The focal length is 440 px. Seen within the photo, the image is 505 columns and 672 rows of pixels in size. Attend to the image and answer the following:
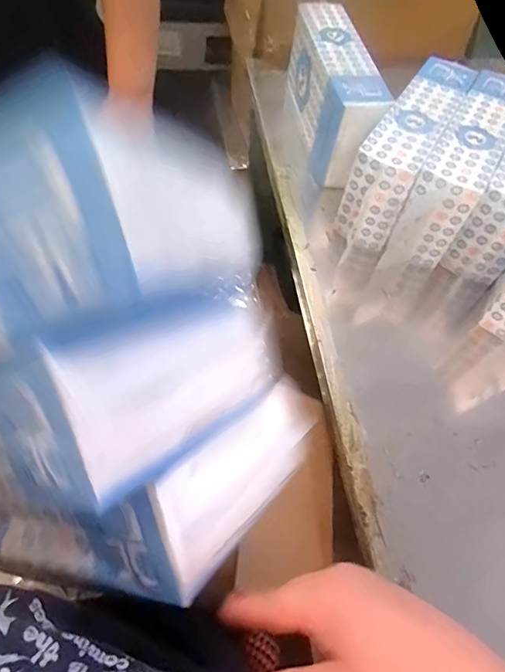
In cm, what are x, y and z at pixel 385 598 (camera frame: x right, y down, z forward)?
(6.9, 13.7, 22.5)

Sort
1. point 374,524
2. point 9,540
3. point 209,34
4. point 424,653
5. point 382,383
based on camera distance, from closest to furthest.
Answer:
point 424,653, point 9,540, point 374,524, point 382,383, point 209,34

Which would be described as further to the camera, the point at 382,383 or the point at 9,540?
the point at 382,383

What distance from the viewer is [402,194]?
2.040ft

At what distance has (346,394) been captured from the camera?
57.3 centimetres

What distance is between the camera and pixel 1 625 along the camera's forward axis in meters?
0.198

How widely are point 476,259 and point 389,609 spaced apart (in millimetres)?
576

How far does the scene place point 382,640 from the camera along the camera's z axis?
21.2 centimetres

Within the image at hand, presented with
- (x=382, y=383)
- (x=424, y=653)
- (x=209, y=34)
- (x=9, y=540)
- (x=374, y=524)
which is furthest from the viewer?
(x=209, y=34)

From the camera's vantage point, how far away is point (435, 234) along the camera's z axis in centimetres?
65.6

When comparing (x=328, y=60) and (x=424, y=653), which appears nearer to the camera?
(x=424, y=653)

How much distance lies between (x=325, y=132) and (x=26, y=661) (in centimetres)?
77.2

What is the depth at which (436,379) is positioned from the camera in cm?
78.6

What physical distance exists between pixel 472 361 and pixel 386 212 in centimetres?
27.9

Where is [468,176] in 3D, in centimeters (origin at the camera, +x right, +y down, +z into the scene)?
(29.1, -21.5, 59.3)

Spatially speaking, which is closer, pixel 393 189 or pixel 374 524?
pixel 374 524

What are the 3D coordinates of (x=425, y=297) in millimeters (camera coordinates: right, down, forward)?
(299, -66, 755)

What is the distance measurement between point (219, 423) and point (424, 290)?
0.580m

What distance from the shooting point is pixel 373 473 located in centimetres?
52.9

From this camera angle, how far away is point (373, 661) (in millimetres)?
209

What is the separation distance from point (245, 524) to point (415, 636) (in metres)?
0.124

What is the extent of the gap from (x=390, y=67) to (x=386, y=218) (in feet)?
2.083

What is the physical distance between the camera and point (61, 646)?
0.208m
